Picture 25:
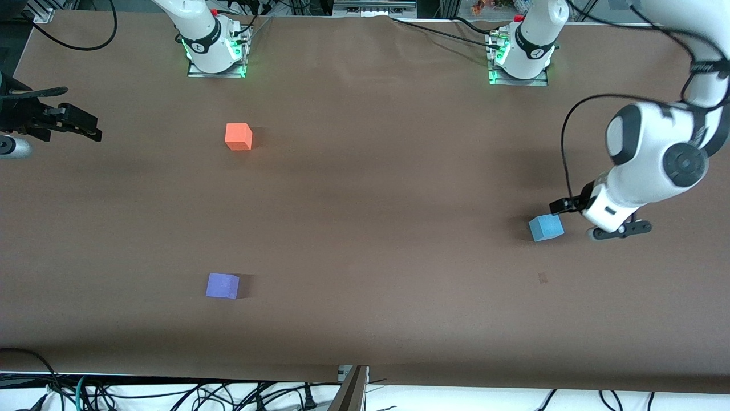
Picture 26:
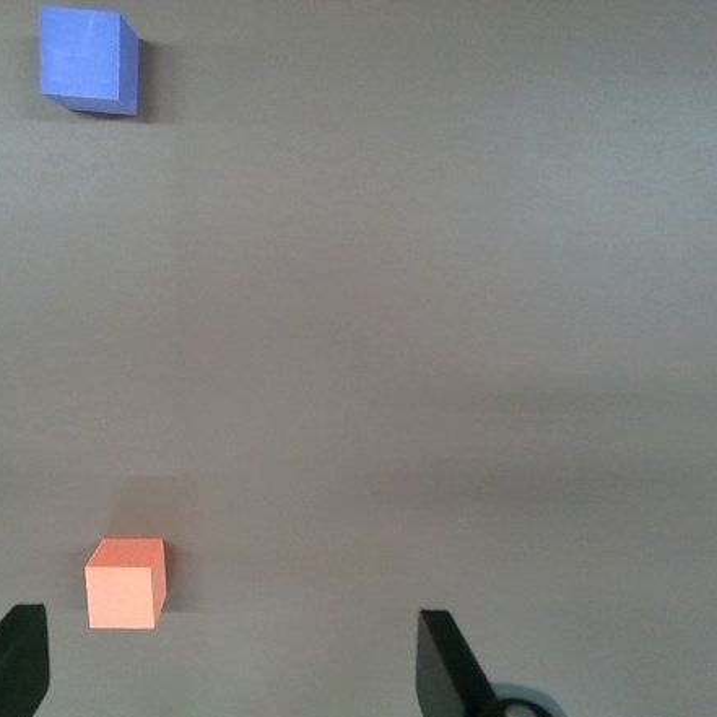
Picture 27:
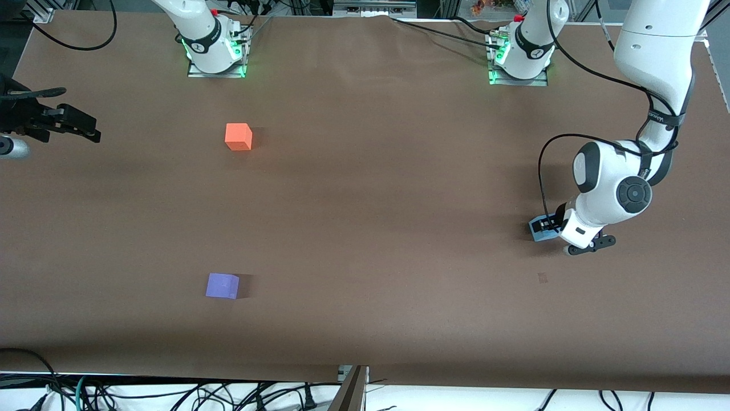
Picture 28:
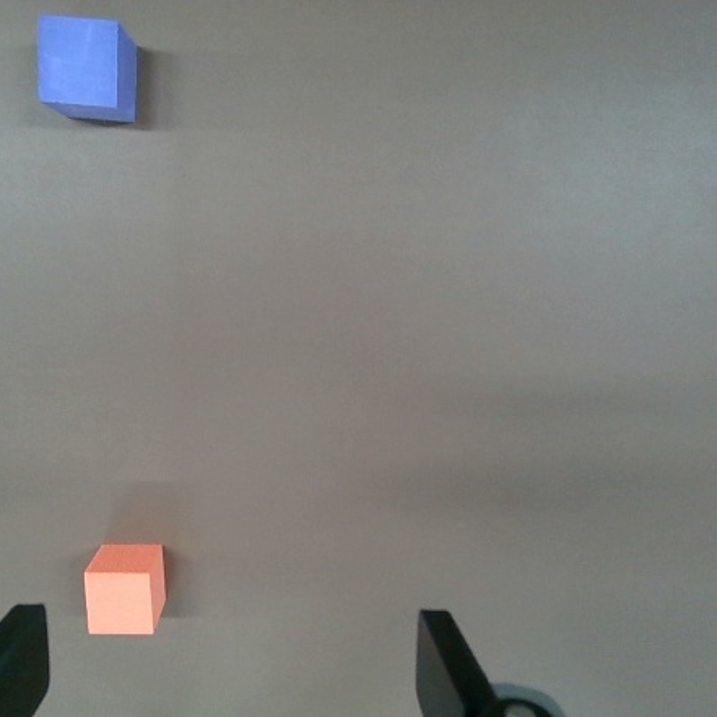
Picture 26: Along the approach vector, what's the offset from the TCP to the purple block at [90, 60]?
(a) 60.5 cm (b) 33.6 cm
b
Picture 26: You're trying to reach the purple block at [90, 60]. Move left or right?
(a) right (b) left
b
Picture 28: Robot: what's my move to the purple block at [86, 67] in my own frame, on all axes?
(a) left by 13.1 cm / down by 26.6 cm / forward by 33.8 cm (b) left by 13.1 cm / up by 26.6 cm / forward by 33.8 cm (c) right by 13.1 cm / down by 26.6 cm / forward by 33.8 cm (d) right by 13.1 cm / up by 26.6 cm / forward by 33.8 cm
b
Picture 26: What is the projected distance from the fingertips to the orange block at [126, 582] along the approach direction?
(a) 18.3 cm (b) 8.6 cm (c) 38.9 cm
c
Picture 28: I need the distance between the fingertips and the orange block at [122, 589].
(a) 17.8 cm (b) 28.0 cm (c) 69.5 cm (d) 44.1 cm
d
